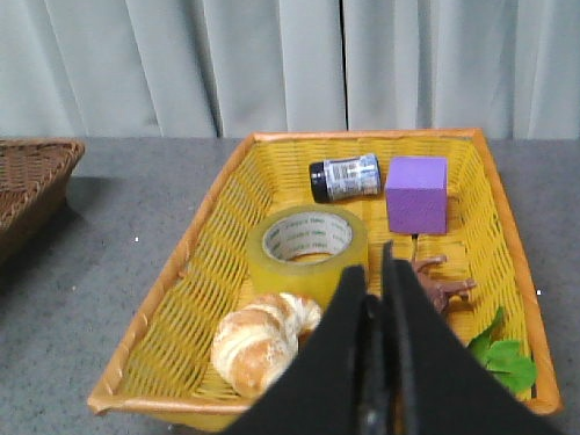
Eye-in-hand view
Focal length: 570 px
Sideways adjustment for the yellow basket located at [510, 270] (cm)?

Right: 11.1 centimeters.

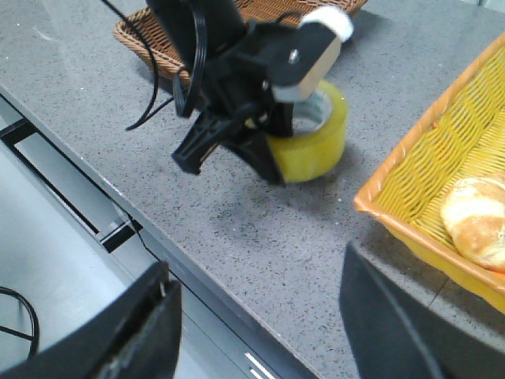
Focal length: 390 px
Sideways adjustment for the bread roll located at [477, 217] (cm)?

Right: 17.6 centimeters.

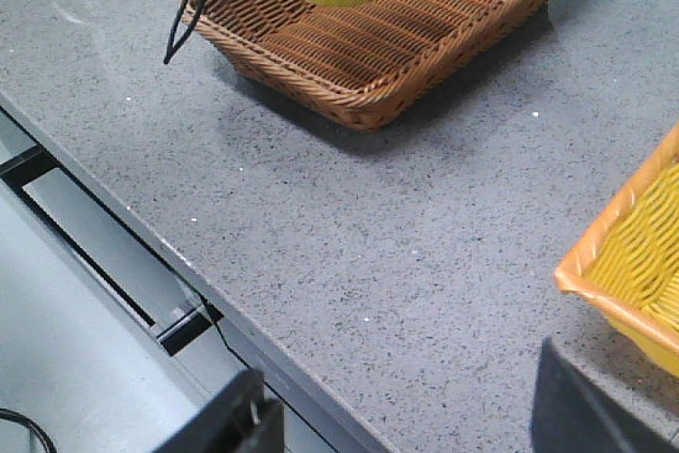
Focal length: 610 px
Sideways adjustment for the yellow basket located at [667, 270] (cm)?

Right: 16.3 centimeters.

